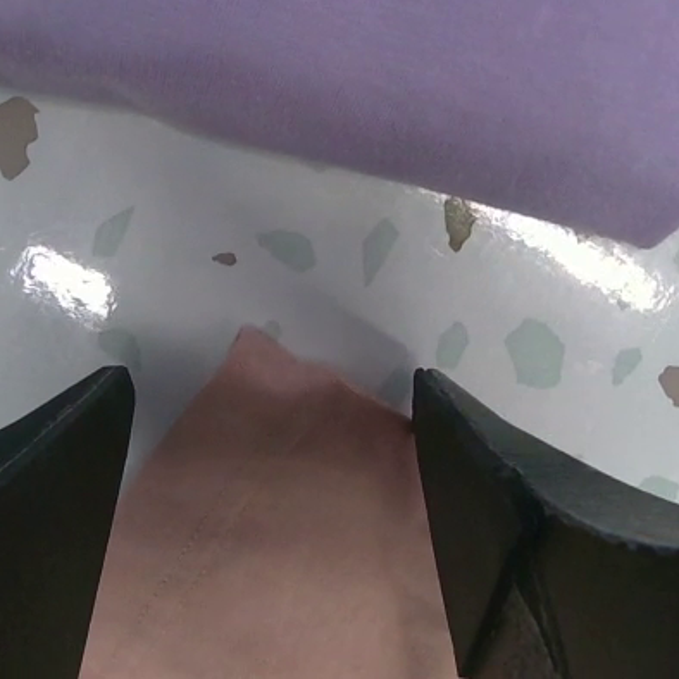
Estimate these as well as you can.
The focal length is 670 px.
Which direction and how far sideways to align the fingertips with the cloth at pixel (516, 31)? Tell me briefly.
Estimate: 0.044m to the right.
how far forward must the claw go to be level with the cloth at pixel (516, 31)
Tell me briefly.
Roughly 0.026m.
